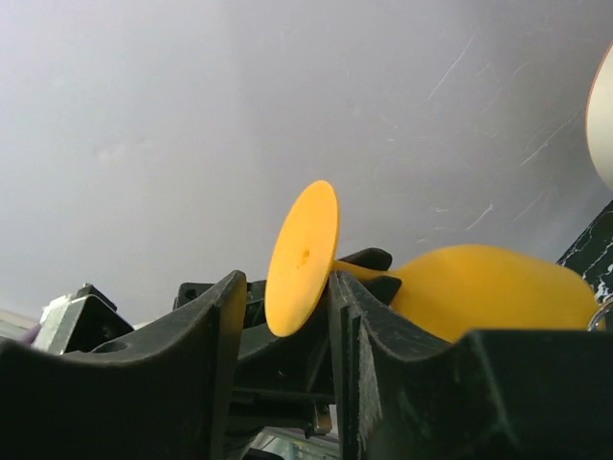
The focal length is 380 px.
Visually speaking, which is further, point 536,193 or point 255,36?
point 536,193

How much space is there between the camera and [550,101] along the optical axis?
1.761 ft

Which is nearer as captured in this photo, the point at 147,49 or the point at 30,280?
the point at 147,49

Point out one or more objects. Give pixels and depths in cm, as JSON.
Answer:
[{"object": "bowl", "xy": [488, 287], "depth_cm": 18.6}]

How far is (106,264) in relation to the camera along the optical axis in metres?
0.644

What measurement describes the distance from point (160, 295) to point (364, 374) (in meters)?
0.663

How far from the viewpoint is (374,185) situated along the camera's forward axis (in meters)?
0.587

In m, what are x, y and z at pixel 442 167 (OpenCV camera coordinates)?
(0.207, -0.102, 0.576)

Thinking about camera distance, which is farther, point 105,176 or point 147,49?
point 105,176

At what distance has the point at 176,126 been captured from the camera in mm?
548

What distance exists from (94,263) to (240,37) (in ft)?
1.447

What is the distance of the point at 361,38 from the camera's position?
19.72 inches

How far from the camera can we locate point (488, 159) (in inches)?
22.49

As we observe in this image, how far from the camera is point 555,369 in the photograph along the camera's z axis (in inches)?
1.28

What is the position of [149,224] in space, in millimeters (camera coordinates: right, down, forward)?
(-257, -15, 614)

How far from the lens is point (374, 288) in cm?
17.9

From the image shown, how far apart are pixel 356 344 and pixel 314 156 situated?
504 mm

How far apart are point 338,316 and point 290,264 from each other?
8.7 centimetres
